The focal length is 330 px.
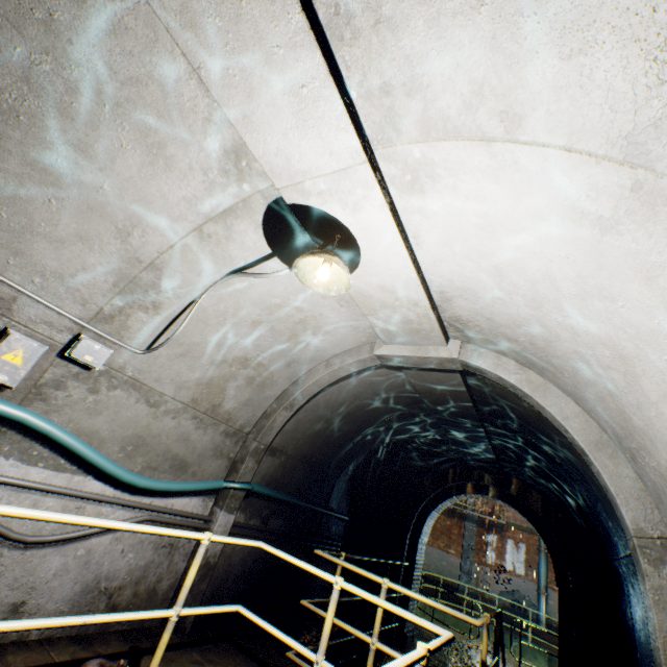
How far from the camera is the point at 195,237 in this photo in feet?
10.1

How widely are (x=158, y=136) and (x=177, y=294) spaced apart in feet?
4.70

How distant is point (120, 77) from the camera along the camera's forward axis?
2184mm

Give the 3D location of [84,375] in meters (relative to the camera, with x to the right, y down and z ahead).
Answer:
(-2.32, 0.39, 3.11)

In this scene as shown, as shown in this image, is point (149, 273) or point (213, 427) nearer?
point (149, 273)

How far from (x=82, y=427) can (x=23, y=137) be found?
240cm

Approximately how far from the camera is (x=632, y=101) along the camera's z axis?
1115mm

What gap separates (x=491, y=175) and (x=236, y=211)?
6.82 feet

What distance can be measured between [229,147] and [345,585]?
3.54 metres

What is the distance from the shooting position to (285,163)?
95.8 inches

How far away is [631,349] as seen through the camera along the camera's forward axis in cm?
188

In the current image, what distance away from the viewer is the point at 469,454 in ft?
26.2

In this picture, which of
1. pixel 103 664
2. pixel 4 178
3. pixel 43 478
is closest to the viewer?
pixel 4 178

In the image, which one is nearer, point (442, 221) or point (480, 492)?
point (442, 221)

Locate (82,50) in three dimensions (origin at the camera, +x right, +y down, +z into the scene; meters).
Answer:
(-1.55, -1.75, 2.07)

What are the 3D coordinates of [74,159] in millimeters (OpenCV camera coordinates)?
(-1902, -1274, 2449)

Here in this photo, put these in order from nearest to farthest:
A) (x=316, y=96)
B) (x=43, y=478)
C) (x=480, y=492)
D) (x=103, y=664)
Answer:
1. (x=316, y=96)
2. (x=103, y=664)
3. (x=43, y=478)
4. (x=480, y=492)

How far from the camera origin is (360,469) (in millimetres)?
8578

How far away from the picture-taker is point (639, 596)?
3.46 meters

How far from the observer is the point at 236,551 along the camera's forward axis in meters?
4.73

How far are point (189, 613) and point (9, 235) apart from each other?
10.4ft

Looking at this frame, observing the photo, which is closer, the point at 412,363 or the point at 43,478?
the point at 43,478

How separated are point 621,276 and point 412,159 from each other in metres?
1.36
